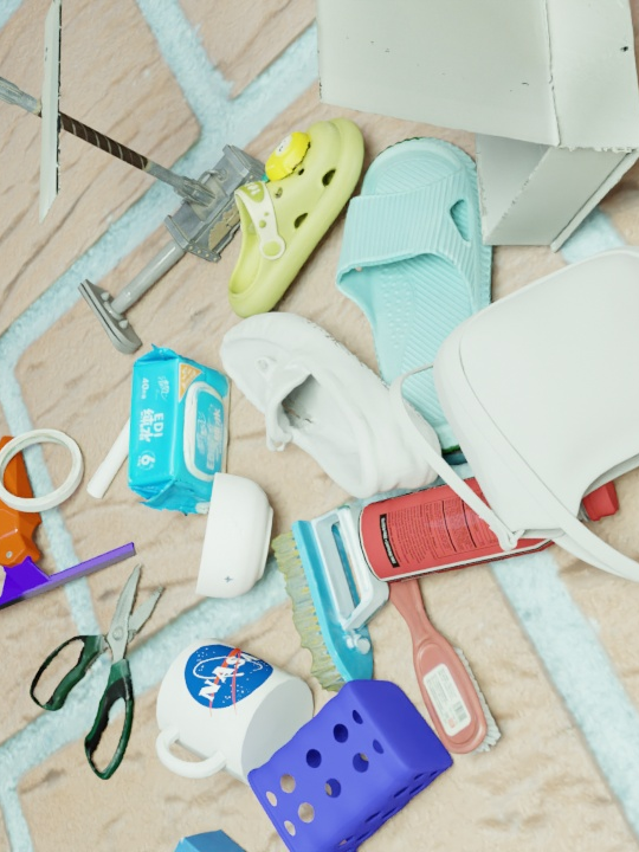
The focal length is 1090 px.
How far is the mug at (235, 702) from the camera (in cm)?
86.4
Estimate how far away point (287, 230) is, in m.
0.89
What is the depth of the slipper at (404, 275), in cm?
83.8
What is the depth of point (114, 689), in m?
1.03
